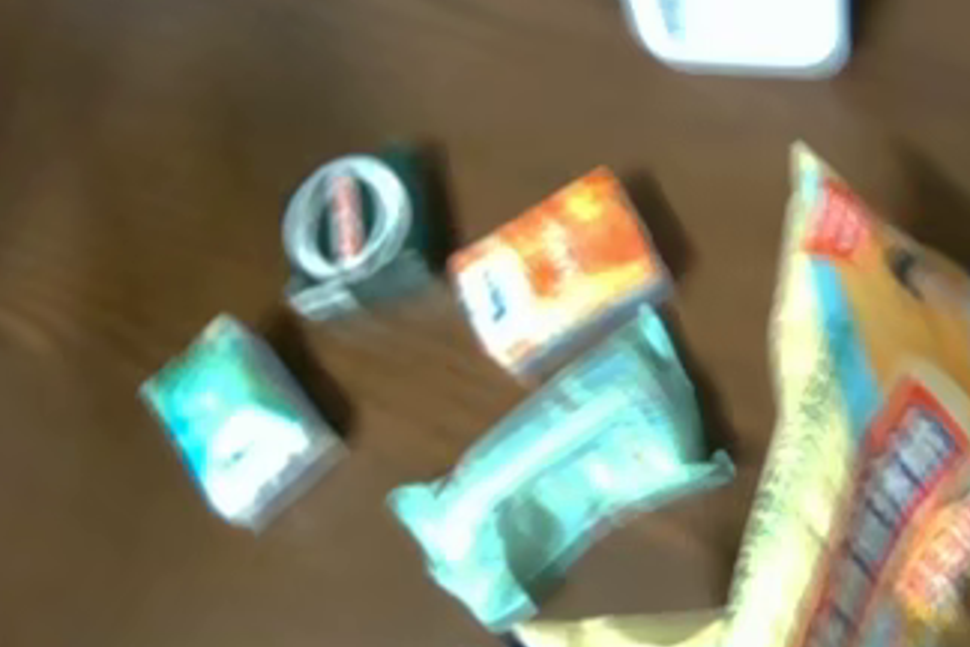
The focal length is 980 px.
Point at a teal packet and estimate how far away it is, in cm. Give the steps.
Position in the image: (594, 453)
Opposite edges: (433, 572), (692, 389)
Span in the image = sqrt((692 - 433)**2 + (572 - 389)**2) = 317 px
Real span ~ 11.4 cm
Distance = focal length * real span / span in the image = 980 * 11.4 / 317 = 35.2 cm
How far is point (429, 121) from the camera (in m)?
0.454
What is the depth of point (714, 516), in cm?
35.6
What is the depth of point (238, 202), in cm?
47.1
